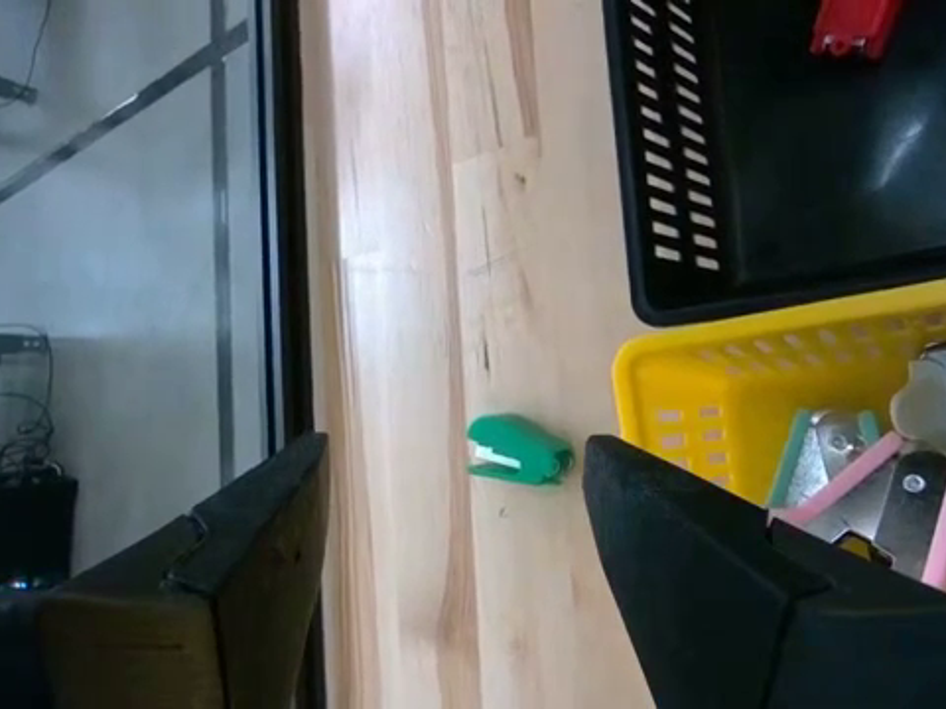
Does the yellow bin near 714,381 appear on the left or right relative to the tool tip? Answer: right
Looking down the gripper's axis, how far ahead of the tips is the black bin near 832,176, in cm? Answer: 9.9
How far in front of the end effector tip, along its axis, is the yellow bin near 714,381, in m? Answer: 0.080
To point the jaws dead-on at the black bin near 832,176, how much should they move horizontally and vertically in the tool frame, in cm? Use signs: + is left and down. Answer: [-11.3, -4.3]
